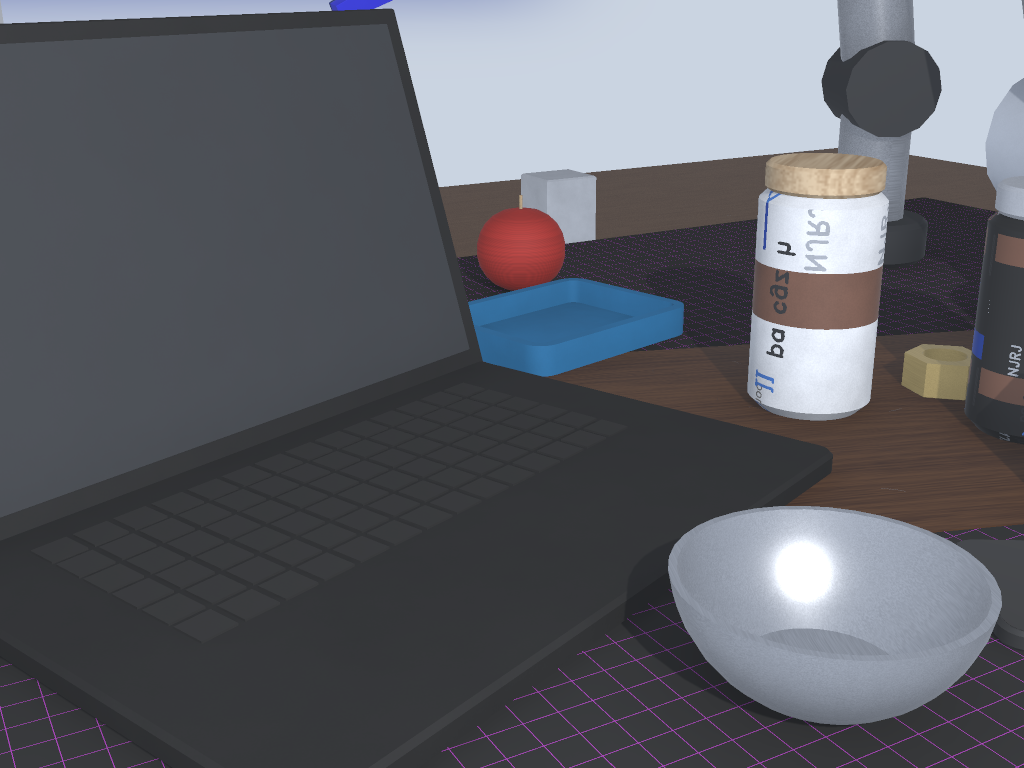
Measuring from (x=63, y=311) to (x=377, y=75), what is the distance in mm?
240

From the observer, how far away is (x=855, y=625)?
0.433 meters

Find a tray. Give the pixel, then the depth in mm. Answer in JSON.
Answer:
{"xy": [568, 317], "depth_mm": 834}

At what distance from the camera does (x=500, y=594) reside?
445mm

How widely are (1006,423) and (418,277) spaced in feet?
1.062

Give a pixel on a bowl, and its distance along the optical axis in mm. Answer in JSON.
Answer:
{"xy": [832, 608], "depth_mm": 439}

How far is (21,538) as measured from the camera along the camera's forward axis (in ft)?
1.617

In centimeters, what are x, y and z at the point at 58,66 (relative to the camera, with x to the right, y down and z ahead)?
(-20.1, -14.1, 52.9)

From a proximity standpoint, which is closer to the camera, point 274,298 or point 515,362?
point 274,298

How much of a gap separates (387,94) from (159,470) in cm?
25.7

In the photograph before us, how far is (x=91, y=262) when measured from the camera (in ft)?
1.746

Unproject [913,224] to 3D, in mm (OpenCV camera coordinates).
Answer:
(328, -130, 976)

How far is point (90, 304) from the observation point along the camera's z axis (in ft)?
1.739

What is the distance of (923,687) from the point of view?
358 mm

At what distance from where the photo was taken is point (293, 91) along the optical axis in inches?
24.65

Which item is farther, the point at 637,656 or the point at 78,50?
the point at 78,50

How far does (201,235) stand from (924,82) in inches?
24.23

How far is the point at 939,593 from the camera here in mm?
417

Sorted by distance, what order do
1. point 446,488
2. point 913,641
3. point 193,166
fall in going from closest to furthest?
point 913,641
point 446,488
point 193,166
